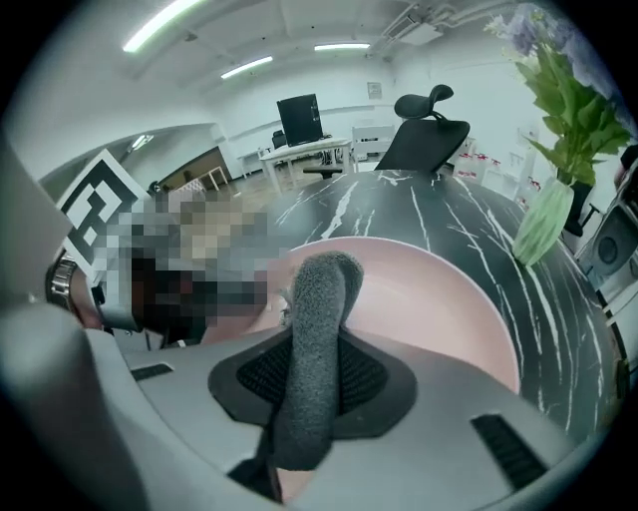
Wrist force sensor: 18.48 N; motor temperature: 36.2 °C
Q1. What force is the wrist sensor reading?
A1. The wrist force sensor reads 18.48 N.

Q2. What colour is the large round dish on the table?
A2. Pink

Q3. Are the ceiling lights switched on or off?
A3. Switched on

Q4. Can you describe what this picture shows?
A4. A wide-angle view from a gripper shows a grey fuzzy cloth in front of a pink plate on a dark marbled table, with a vase of flowers to the right and an office chair and a desk with a monitor behind.

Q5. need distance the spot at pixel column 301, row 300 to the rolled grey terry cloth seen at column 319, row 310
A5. 1.3 cm

